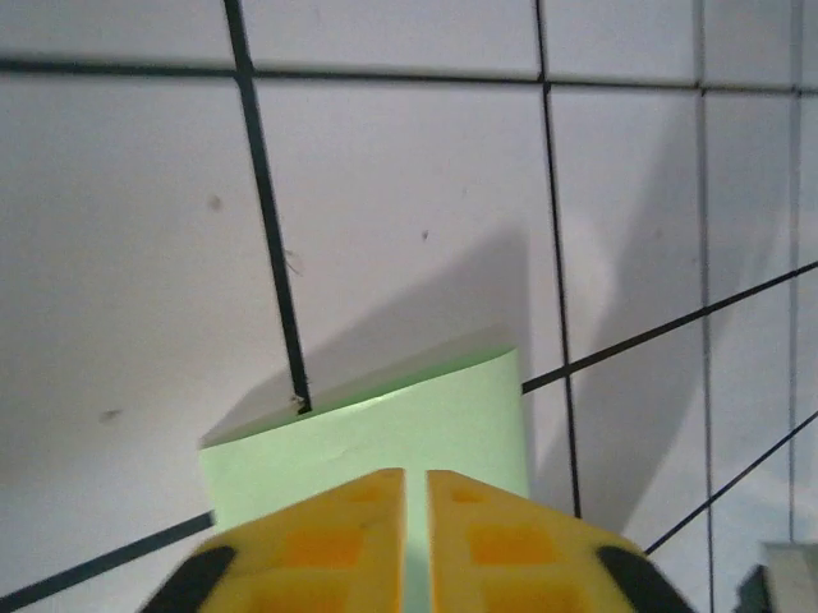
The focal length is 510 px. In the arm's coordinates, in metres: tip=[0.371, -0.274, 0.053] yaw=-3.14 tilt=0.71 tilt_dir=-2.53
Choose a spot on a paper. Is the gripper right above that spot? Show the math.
Paper: pixel (385, 428)
Spot straight below the gripper: (312, 430)
Gap right in the image ≈ 0.022 m
Gap up in the image ≈ -0.003 m
Image right, in the arm's axes = (cos(yaw), sin(yaw)) = (cos(-3.14), sin(-3.14)) = (-1.000, -0.002)
Image up, in the arm's axes = (-sin(yaw), cos(yaw)) = (0.002, -1.000)
Move = gap right · image right + gap up · image up = 0.022 · (-1.000, -0.002) + (-0.003) · (0.002, -1.000) = (-0.022, 0.003) m
Goal = tip + move = (0.371, -0.274) + (-0.022, 0.003) = (0.349, -0.271) m
Length of the move = √((-0.022)² + 0.003²) = 0.022 m
Lined up (within 0.02 m)? 0.022 ≥ 0.02, so no
